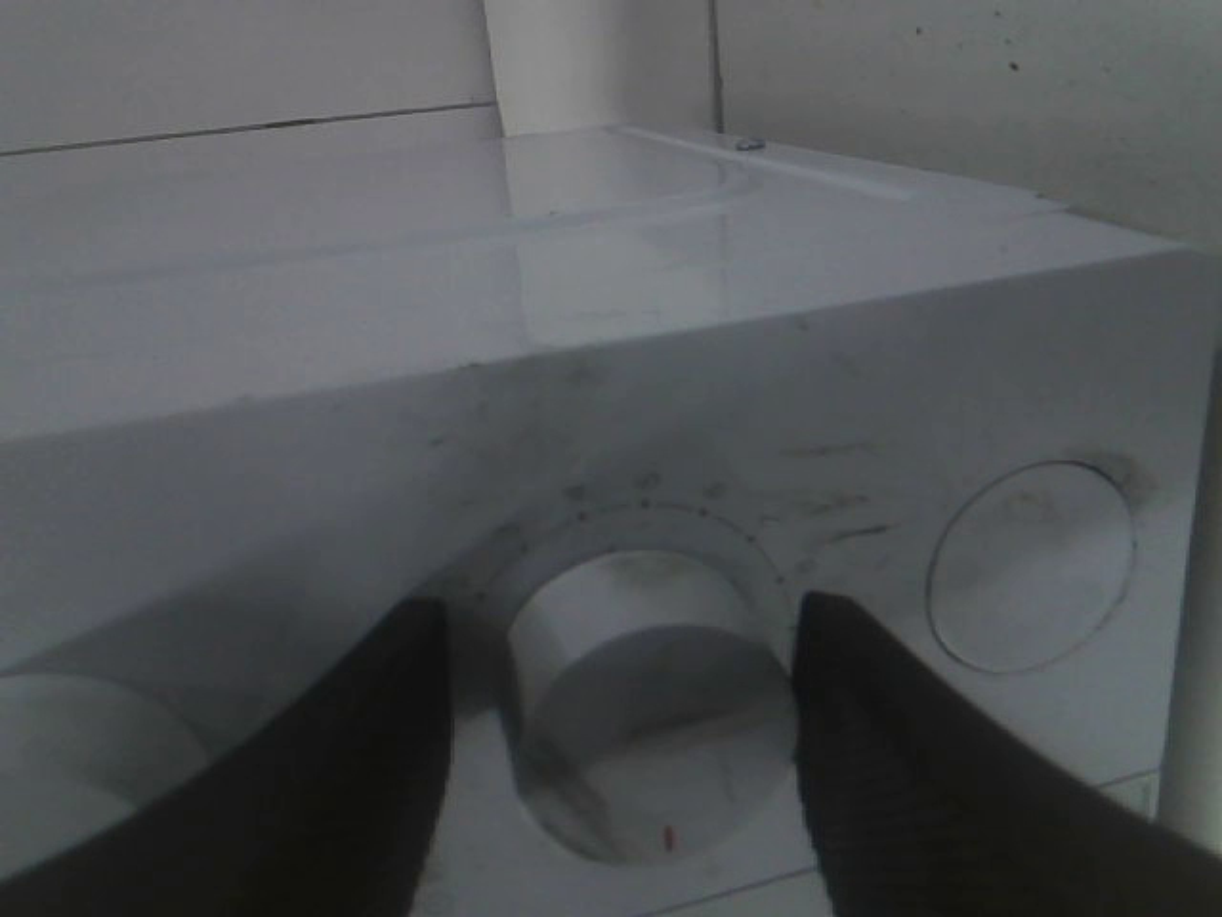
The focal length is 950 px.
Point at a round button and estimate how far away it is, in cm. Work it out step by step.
Location: (1033, 562)
Edges: (936, 631), (1127, 504)
Apparent span = √((1127 - 936)² + (631 - 504)²) = 229 px
True span ≈ 3.5 cm
Depth = focal length · true span / apparent span = 950 · 3.5 / 229 = 14.5 cm
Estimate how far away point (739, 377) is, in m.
0.12
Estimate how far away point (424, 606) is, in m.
0.12
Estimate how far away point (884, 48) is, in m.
0.26
